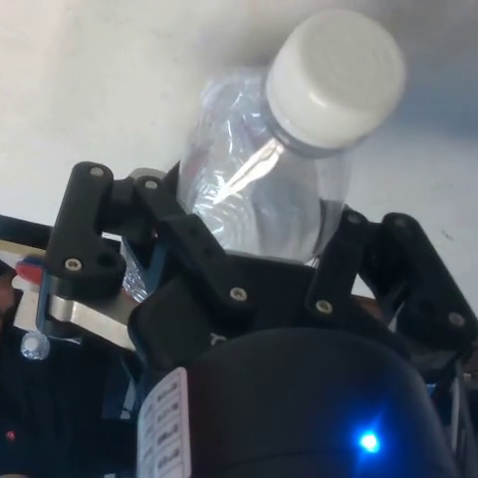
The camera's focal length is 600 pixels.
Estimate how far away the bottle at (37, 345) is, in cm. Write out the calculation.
Physical size ≈ 7.1 cm
Edge pixels: (21, 345), (49, 345)
Size in pixels = 49 - 21 = 28 px
Depth = focal length × physical size / size in pixels = 600 × 7.1 / 28 = 152.1 cm
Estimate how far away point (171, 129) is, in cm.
32.8
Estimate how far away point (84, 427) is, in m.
2.036
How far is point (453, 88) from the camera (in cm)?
22.8
